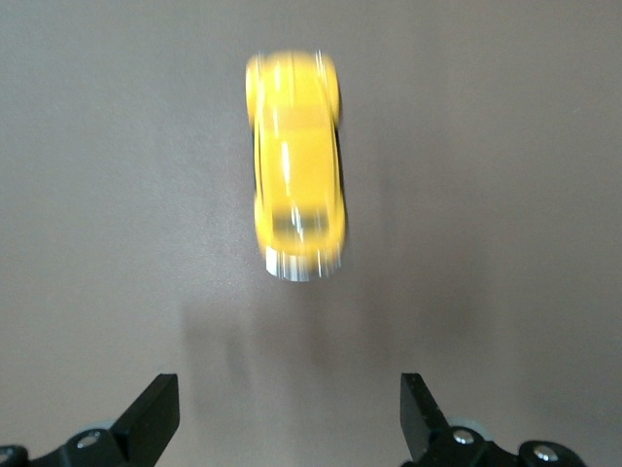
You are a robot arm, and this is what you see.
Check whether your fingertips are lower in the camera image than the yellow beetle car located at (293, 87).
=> Yes.
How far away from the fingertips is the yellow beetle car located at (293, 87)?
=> Looks like 13.4 centimeters.
